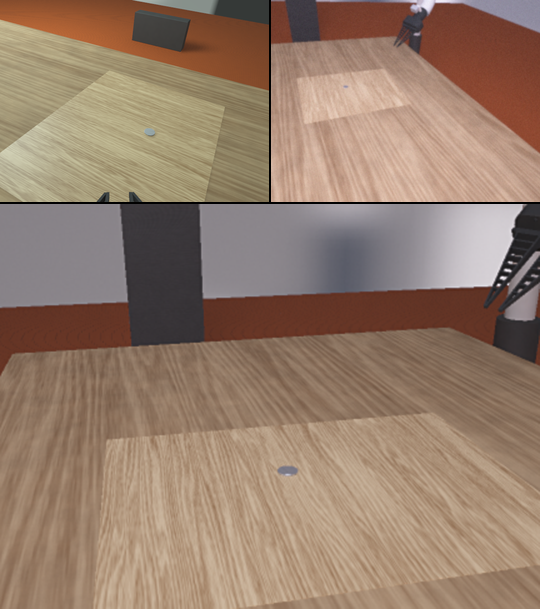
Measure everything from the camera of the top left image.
How far above or below the gripper's pointing line does the coin sit in the in-hand camera? Answer in a sentence.
=> The gripper's vertical error to the coin, expressed in its own frame, is 0.5 inches up.
Teleop check — nudging the hand 30 inches forward, would it still be short of the coin? Write 1 for yes and 0 for no.
=> 0
The coin - right of the hand or not? Write 1 for yes and 0 for no.
=> 1
